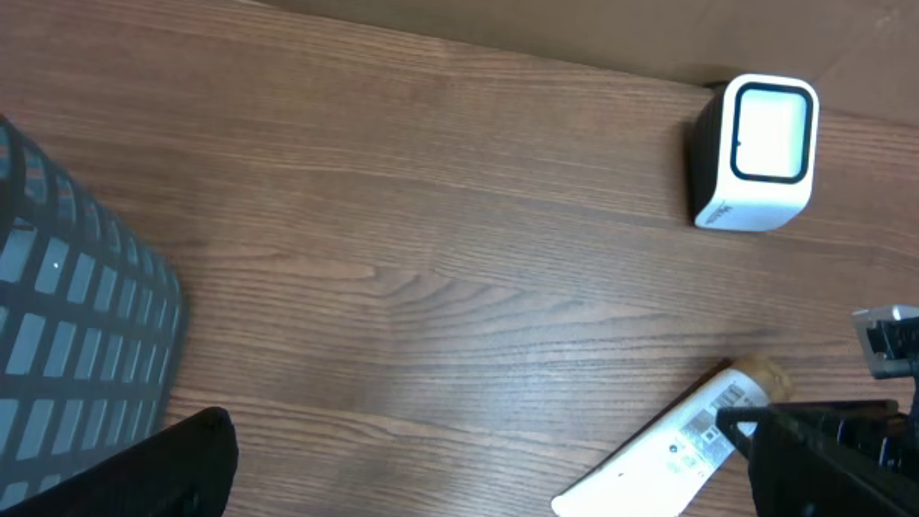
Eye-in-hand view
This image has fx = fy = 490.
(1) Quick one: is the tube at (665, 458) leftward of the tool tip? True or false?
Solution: False.
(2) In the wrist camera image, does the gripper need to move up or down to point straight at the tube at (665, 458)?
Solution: Down.
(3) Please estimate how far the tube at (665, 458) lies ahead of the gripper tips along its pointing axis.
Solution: Roughly 20.9cm.
